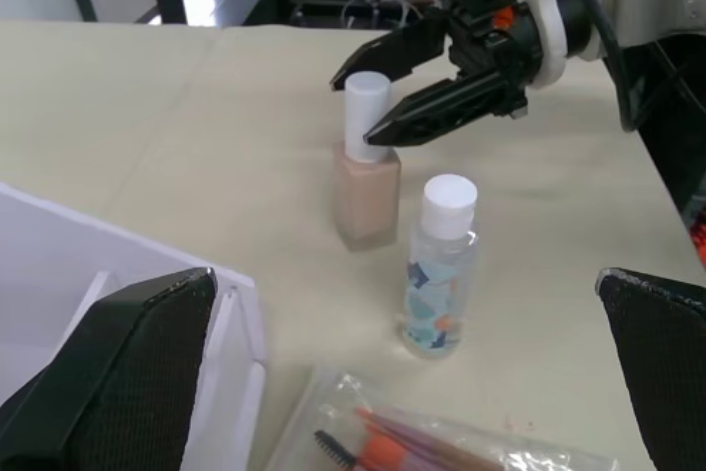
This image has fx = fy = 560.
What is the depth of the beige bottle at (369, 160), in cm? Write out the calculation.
Physical size ≈ 3.5 cm
Opposite edges: (335, 160), (397, 160)
Apparent size = 397 − 335 = 62 px
Depth = focal length × physical size / apparent size = 560 × 3.5 / 62 = 31.6 cm
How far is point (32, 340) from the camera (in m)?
0.263
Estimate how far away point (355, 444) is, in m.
0.255
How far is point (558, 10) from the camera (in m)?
0.293
